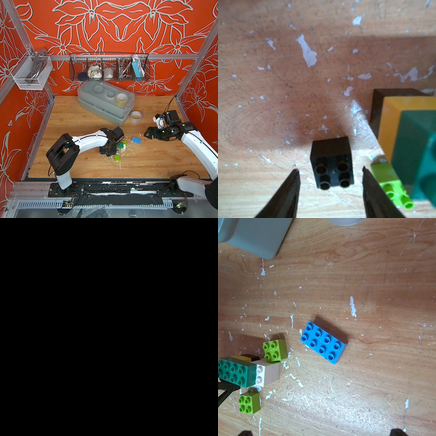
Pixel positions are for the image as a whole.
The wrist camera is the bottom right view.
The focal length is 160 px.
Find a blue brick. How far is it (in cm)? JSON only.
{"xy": [323, 342], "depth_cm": 22.7}
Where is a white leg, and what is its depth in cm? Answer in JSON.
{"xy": [269, 372], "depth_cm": 26.4}
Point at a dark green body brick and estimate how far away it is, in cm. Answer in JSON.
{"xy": [234, 370], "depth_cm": 24.7}
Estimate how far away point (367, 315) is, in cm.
21.9
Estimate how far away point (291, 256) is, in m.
0.259
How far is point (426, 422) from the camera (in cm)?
20.0
